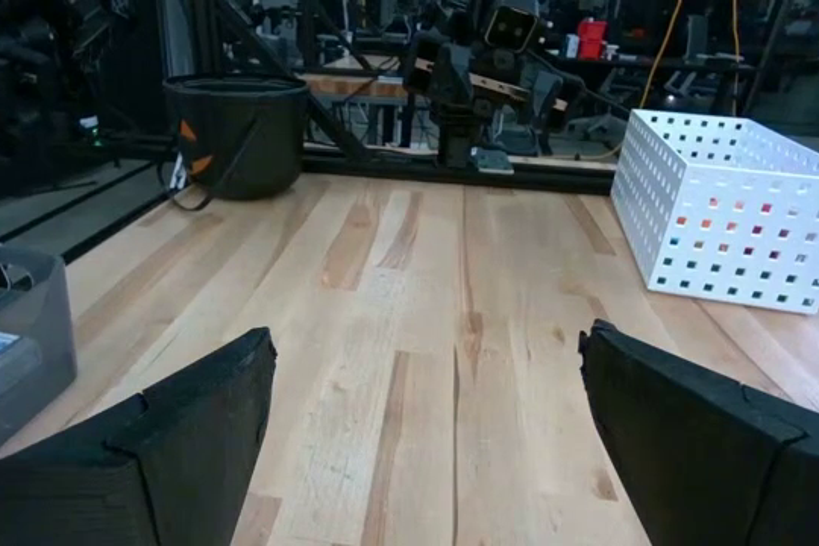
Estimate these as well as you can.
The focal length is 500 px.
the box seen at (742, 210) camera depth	41.1 centimeters
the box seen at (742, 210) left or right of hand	right
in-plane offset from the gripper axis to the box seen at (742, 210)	right 28.4 centimeters, down 4.1 centimeters
